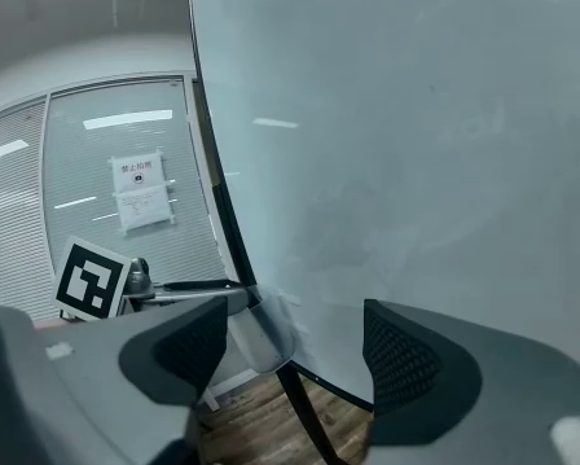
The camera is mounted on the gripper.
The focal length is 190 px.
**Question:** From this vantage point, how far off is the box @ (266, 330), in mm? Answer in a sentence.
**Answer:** Seen from the camera, the box @ (266, 330) lies at a depth of 227 mm.

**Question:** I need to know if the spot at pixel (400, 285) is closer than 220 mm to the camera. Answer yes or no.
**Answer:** Yes.

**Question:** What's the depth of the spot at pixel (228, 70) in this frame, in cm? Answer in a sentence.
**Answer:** The depth of the spot at pixel (228, 70) is 20.4 cm.

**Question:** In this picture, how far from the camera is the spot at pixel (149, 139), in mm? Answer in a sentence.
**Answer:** From the viewpoint of this photo, the spot at pixel (149, 139) is 1058 mm away.

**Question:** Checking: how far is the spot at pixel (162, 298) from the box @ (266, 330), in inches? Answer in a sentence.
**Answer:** The distance separating the spot at pixel (162, 298) and the box @ (266, 330) is roughly 4.9 in.

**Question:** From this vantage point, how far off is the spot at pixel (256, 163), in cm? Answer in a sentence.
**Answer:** From where the picture was taken, the spot at pixel (256, 163) is about 21.1 cm away.

